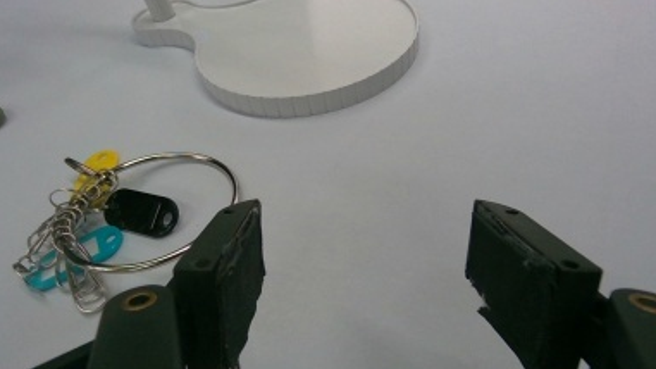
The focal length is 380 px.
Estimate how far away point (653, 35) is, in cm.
24.6
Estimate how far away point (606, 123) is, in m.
0.204
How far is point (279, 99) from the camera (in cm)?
23.2
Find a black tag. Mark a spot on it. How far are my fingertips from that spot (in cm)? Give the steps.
Where the fingertips would meet: at (362, 233), depth ≈ 11.2 cm
Black tag: at (142, 212), depth ≈ 19.5 cm
Forward = object depth - fingertip depth = 19.5 - 11.2 = 8.3 cm
Right of the fingertips ≈ -10.9 cm
Down from the fingertips ≈ -0.5 cm
Total distance = sqrt(forward^2 + right^2 + down^2) = sqrt(8.3^2 + (-10.9)^2 + (-0.5)^2) = 13.7 cm
